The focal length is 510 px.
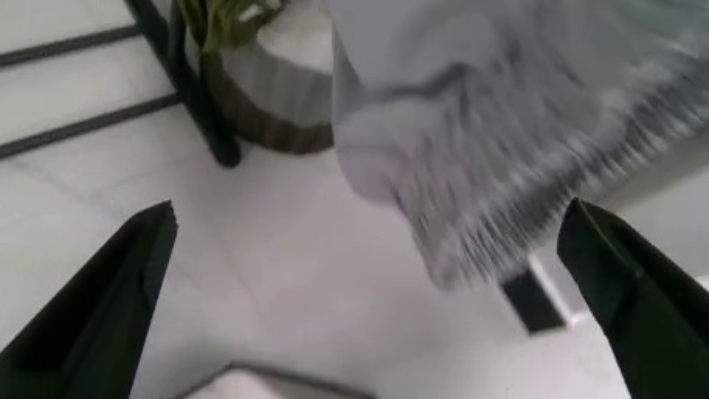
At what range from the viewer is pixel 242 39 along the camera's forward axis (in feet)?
1.547

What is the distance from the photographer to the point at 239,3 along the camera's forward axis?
0.421 m

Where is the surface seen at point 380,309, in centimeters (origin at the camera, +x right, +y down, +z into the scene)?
(4.4, 18.3, 82.3)

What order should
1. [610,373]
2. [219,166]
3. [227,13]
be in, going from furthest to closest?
[610,373]
[219,166]
[227,13]

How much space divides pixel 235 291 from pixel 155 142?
26.8 cm

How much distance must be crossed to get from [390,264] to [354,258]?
6.7 cm

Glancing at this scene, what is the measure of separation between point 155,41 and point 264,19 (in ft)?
1.514

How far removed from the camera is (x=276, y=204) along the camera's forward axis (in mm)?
823

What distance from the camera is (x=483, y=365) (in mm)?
858

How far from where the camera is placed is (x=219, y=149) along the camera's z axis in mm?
799

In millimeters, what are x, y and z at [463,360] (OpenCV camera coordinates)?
(185, 276, 846)

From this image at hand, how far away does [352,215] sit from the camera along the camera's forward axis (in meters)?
0.869

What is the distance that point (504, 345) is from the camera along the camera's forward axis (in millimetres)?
888

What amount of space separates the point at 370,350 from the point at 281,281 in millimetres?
178

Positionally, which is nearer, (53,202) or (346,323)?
(53,202)

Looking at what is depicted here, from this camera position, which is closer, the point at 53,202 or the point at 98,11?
the point at 53,202

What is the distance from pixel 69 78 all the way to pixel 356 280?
555 mm

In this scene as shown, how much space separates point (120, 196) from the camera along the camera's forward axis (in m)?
0.725

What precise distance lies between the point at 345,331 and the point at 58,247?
436 millimetres

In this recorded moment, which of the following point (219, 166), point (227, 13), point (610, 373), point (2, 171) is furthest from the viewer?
point (610, 373)

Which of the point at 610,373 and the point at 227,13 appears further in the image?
the point at 610,373

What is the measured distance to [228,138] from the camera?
2.646ft

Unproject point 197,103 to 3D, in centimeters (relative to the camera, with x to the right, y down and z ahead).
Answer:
(-25.3, -15.4, 80.6)
